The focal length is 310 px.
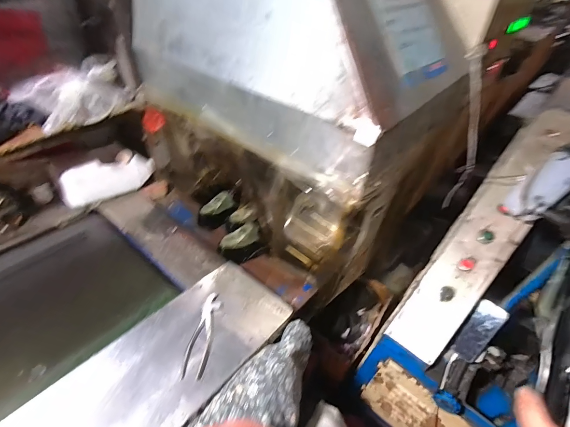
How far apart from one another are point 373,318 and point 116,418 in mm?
946

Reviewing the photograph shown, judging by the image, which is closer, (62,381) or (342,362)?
(62,381)

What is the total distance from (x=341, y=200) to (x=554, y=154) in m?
0.535

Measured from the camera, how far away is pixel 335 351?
1.142 metres

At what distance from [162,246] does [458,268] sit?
2.630ft

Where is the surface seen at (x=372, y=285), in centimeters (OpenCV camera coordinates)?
(34.7, 29.0, 124.3)

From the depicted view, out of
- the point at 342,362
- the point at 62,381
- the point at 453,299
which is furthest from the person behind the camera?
the point at 342,362

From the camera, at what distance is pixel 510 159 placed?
0.882m

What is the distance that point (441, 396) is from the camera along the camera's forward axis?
73.6 centimetres

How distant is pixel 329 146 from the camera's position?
1.872ft

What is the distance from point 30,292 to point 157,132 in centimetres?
57.7

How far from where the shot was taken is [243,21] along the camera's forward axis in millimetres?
625

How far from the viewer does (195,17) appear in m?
0.672

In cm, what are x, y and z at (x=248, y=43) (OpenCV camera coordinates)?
(-7.5, -34.5, 62.9)

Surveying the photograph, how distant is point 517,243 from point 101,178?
119.2 cm

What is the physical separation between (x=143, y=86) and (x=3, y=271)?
63.0 centimetres

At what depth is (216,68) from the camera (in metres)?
0.670

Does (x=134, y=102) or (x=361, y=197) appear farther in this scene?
(x=134, y=102)

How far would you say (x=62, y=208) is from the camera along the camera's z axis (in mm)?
925

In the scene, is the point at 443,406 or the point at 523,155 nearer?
the point at 443,406

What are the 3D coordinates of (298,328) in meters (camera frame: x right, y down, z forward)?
(0.027, 0.252, 0.665)

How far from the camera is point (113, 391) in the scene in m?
0.543

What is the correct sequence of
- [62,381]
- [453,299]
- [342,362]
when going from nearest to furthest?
[62,381], [453,299], [342,362]
